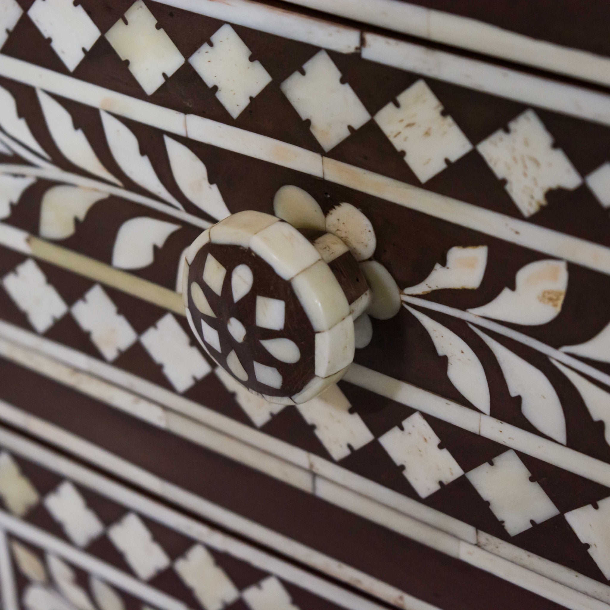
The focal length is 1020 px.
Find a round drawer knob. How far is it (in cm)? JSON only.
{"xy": [275, 302], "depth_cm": 18.1}
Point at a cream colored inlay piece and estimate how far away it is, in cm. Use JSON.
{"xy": [325, 100], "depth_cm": 18.4}
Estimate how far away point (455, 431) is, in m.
0.204
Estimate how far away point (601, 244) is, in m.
0.170
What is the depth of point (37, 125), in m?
0.226
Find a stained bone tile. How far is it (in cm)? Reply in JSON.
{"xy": [529, 162], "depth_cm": 17.0}
